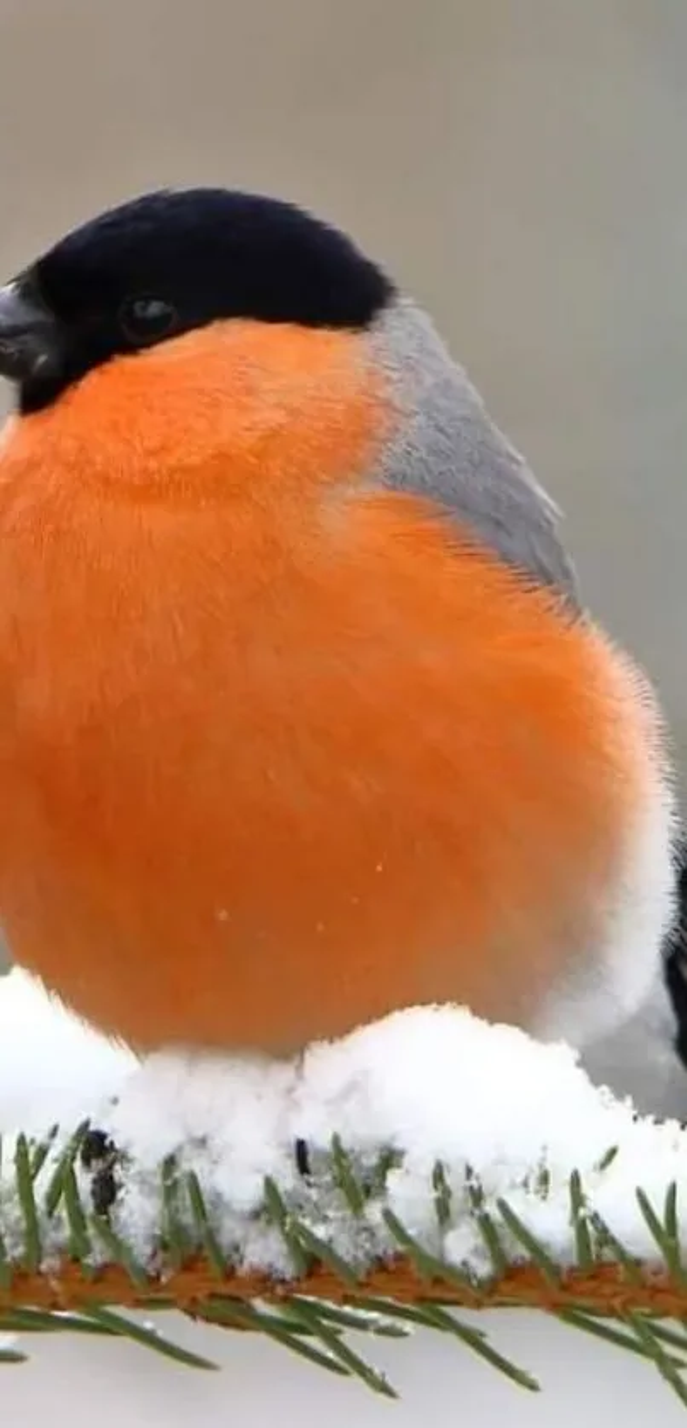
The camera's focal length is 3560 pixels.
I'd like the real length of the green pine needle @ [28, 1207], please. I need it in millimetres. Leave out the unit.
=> 17
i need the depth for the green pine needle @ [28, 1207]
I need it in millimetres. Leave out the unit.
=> 436
